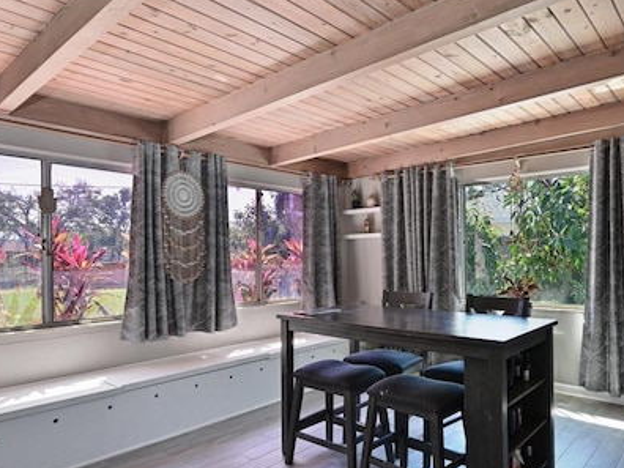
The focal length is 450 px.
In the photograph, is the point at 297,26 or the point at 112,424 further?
the point at 112,424

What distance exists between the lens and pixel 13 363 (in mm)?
3233

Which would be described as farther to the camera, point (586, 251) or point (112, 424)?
point (586, 251)

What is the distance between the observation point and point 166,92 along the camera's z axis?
10.9ft

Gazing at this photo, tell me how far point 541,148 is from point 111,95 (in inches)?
138

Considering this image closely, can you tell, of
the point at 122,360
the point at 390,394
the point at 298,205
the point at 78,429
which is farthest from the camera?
the point at 298,205

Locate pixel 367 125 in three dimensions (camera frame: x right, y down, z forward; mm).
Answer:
(502, -926, 3914)

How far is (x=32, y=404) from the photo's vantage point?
109 inches

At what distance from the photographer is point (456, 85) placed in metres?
3.06

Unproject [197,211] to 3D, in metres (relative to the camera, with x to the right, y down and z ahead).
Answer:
(-0.94, -0.18, 4.02)

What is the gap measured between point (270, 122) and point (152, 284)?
162 centimetres

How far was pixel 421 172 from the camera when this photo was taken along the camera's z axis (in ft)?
15.3

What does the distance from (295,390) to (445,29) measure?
2.18 metres

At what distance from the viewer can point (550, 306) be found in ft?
12.9

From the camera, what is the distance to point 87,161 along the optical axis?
12.1 ft

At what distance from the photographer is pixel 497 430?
187cm

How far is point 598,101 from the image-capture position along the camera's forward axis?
127 inches

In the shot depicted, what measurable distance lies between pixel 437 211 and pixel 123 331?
117 inches

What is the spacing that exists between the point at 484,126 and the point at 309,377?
2.67 m

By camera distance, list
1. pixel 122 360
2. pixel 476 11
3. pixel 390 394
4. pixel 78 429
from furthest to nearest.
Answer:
pixel 122 360 → pixel 78 429 → pixel 390 394 → pixel 476 11

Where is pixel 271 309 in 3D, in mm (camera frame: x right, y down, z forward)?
(-387, 791, 4721)

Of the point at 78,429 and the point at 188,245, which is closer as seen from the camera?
the point at 78,429

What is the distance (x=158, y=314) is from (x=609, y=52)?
357cm
